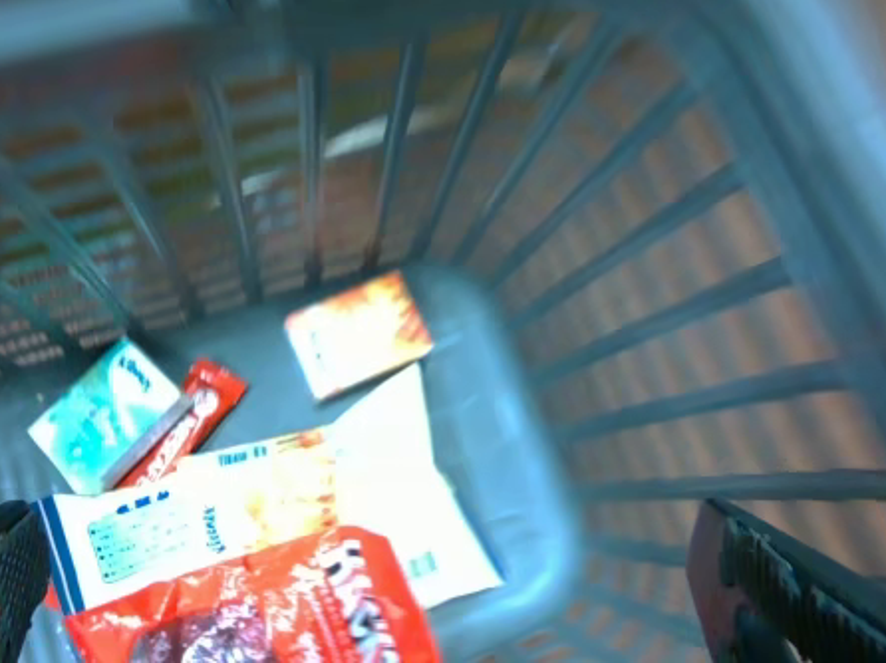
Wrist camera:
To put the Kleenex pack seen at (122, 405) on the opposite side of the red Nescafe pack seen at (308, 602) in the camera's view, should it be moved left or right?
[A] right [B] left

A

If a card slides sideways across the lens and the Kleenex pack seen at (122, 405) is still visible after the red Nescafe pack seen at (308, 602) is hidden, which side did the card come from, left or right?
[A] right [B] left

A

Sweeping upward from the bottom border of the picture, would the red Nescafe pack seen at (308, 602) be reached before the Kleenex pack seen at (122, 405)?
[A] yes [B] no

A

